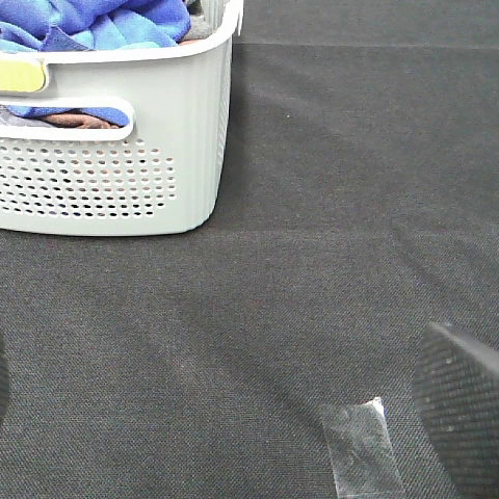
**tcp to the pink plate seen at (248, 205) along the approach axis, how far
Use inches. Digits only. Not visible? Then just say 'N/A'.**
N/A

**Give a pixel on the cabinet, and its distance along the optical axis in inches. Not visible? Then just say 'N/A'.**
N/A

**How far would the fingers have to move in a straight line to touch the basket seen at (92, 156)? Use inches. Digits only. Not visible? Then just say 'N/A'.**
11.4

